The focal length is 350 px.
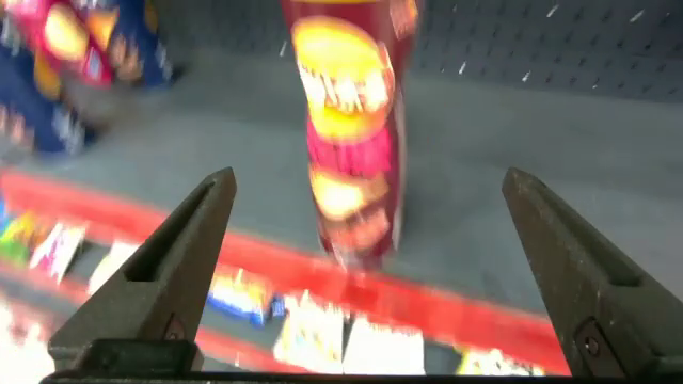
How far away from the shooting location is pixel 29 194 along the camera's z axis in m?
0.345

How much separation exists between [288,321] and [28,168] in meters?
0.438

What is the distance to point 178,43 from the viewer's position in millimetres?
547

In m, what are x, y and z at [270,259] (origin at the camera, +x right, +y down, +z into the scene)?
(-0.056, 0.052, 0.274)

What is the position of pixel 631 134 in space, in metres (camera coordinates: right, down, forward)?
(0.294, -0.060, 0.362)

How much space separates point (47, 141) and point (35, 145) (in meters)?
0.014

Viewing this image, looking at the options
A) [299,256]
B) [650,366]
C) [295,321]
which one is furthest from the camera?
[295,321]

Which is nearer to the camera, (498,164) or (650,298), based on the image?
(650,298)

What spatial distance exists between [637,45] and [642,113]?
0.239 ft

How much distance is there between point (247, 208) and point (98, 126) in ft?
0.804

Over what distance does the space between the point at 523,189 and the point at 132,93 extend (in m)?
0.494

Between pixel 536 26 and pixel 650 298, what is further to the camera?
pixel 536 26

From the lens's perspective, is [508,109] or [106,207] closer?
[106,207]

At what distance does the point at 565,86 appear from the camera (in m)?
0.411

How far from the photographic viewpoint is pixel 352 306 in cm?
26.4

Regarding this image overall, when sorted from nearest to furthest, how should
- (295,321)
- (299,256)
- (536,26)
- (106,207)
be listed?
1. (299,256)
2. (106,207)
3. (536,26)
4. (295,321)

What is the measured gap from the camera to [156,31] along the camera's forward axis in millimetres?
420

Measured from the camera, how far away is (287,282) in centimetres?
27.6

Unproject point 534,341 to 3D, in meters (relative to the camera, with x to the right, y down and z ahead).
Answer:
(0.123, 0.096, 0.229)

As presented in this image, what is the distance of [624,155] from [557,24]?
152 millimetres

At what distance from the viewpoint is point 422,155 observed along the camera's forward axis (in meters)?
0.349

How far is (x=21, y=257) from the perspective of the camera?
2.468 feet

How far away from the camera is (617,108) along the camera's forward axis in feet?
1.291
